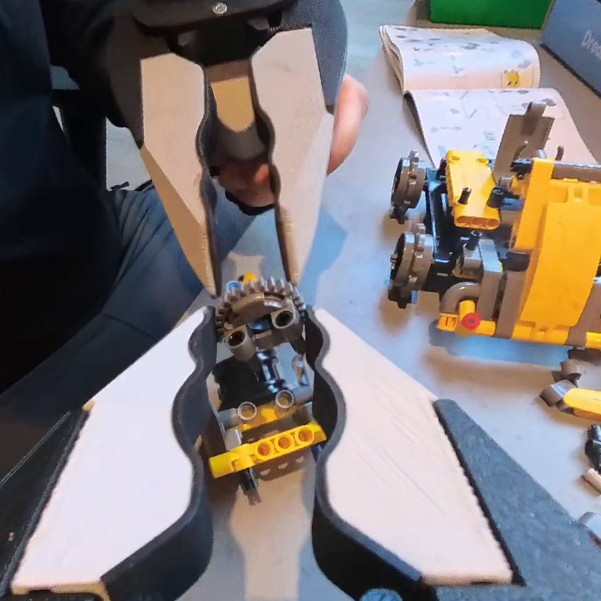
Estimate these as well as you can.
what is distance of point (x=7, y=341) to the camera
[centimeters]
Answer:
31.0
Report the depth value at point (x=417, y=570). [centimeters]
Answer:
6.1
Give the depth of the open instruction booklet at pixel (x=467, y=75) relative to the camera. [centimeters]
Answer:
47.2
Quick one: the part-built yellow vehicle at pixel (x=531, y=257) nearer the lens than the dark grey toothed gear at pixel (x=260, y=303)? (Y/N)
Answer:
N
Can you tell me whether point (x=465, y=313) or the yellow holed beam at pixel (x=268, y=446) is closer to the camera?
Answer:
yellow holed beam at pixel (x=268, y=446)
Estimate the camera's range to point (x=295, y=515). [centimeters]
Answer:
17.2
